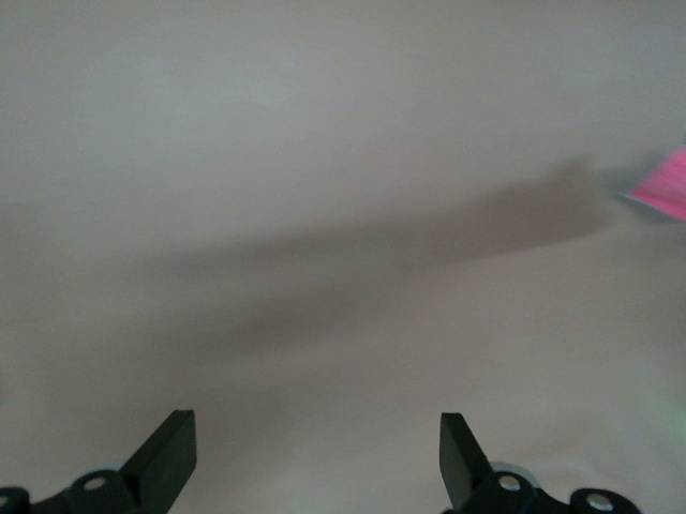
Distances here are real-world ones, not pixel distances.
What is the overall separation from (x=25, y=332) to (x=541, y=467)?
2.551 ft

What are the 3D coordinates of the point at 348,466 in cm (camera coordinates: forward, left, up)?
(60.6, -0.4, -30.0)

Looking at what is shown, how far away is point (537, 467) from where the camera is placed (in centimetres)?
69.2

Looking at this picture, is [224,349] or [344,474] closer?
[224,349]

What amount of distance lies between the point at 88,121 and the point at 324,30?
272 mm

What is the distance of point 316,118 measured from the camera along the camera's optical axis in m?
0.483

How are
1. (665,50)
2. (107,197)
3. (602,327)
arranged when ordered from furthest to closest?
(602,327), (665,50), (107,197)

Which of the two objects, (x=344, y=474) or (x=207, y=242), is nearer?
(x=207, y=242)

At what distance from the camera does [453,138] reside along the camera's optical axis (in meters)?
0.526

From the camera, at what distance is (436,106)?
20.15 inches

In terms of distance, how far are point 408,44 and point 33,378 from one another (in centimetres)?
58.8

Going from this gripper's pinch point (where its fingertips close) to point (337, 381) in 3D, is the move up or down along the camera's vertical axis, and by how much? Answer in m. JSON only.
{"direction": "down", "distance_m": 0.102}

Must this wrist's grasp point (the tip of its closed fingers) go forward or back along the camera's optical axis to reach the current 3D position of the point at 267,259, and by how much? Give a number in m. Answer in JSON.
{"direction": "forward", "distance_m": 0.344}

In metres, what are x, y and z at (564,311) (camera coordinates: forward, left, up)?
(0.629, -0.332, -0.075)

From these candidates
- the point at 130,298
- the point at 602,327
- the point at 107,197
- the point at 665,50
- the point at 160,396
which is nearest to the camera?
the point at 107,197

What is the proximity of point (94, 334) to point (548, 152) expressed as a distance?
0.620m

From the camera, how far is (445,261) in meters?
0.564

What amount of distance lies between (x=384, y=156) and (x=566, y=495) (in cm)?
67.4

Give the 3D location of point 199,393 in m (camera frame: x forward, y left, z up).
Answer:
(0.528, 0.187, -0.169)

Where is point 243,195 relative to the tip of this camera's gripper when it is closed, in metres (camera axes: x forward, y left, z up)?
(0.321, 0.109, 0.140)

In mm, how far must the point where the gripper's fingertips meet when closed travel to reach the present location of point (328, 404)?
432

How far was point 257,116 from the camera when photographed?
46.8 cm

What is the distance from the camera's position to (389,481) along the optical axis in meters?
0.629

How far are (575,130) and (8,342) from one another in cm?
75.0

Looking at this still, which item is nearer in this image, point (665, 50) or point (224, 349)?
point (224, 349)

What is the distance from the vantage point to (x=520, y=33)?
51.4 cm

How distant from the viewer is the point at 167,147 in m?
0.455
